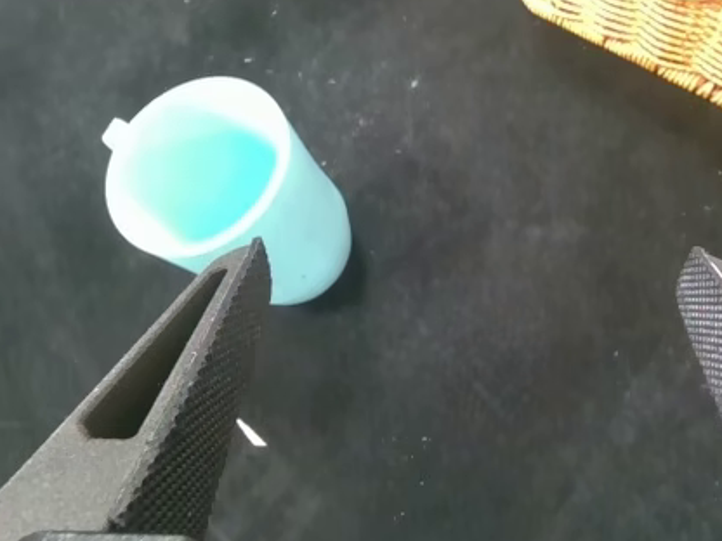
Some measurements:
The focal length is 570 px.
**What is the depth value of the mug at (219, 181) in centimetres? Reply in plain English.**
Close to 26.2 centimetres.

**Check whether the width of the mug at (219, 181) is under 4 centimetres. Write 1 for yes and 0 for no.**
0

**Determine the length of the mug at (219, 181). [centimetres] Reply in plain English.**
It's about 10.9 centimetres long.

